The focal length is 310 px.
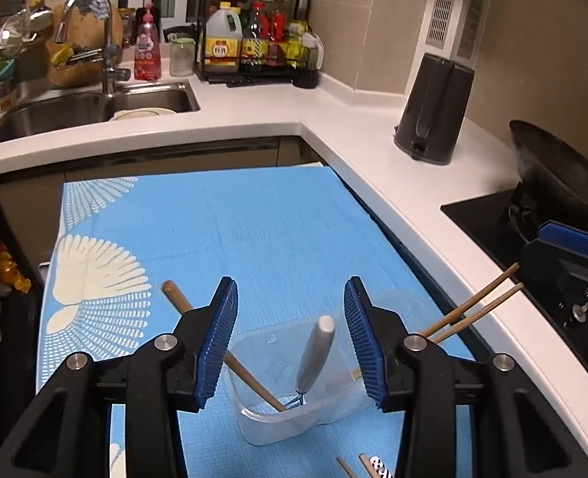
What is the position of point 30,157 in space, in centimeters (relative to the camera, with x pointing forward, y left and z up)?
(48.1, 58.9, 16.0)

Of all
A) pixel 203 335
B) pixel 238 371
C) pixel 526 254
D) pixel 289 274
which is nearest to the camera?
pixel 203 335

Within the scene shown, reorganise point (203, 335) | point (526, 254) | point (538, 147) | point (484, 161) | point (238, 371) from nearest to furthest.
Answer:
point (203, 335), point (526, 254), point (238, 371), point (538, 147), point (484, 161)

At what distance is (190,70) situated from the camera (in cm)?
97.7

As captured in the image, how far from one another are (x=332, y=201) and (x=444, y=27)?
70.2cm

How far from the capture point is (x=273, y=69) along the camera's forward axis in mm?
1001

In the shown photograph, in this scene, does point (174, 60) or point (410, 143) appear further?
point (174, 60)

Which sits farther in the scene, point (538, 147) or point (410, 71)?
point (410, 71)

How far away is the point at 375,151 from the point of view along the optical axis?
65.9cm

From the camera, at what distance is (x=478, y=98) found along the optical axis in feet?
2.667

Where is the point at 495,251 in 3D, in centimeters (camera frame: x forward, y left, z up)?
(44.2, -34.1, -3.0)

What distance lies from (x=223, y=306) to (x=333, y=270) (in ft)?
1.139

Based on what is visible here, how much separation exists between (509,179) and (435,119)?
1.055 ft

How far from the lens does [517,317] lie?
0.341m

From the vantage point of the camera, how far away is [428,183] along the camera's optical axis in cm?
58.3

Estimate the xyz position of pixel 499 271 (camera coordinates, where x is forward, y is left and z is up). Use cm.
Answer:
(41.0, -32.6, -6.0)

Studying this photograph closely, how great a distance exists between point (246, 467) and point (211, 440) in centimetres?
4.3

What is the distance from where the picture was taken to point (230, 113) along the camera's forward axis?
2.359 ft

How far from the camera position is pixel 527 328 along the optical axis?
32.6 cm

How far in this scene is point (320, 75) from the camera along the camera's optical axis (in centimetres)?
97.9

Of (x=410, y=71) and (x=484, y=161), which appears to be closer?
(x=484, y=161)

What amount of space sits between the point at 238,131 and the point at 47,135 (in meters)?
0.490

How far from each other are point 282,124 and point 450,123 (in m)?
0.403
